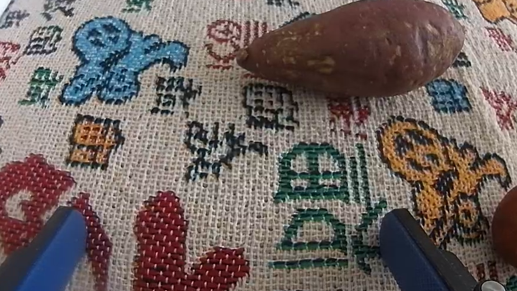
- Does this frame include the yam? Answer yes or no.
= Yes.
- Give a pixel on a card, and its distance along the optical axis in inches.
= Not in frame.
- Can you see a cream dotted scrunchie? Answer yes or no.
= No.
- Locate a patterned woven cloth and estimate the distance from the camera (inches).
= column 176, row 132, 5.4 inches
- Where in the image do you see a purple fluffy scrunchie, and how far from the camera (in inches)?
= No purple fluffy scrunchie visible.
